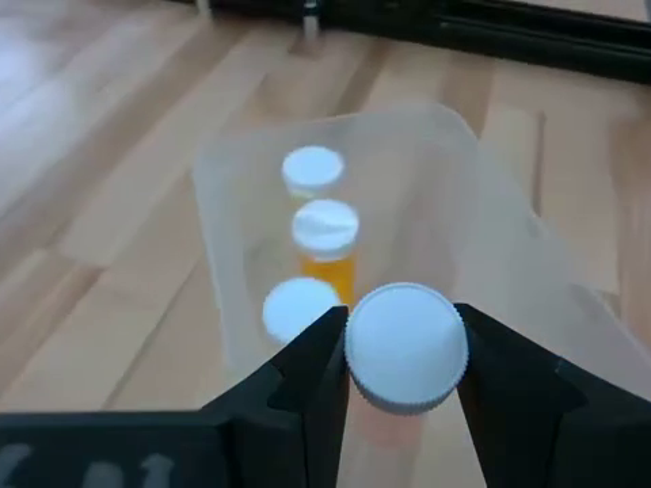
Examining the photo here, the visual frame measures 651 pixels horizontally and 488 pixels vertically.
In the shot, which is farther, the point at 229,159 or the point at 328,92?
the point at 328,92

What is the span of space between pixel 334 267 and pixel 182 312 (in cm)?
9.3

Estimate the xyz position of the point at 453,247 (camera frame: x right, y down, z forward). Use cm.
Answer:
(7.3, 0.2, 24.3)

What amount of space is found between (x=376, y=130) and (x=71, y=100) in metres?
0.228

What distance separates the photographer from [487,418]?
79 mm

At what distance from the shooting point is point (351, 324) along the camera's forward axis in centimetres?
9.1

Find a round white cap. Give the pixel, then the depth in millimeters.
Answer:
(404, 344), 87 millimeters

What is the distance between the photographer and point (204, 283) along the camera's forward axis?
0.233 m

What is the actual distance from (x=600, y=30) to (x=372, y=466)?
411 millimetres

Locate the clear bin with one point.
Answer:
(516, 271)

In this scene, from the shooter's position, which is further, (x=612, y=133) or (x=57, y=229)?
(x=612, y=133)

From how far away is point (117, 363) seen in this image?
0.206 meters

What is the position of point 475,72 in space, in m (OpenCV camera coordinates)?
(0.127, -0.145, 0.361)

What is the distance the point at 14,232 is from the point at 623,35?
48.2cm

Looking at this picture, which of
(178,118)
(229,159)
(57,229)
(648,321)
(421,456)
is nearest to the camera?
(421,456)

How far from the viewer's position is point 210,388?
0.197m

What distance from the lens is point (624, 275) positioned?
0.748 feet

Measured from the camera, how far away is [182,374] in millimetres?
202

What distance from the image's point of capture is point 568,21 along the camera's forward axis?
1.246ft
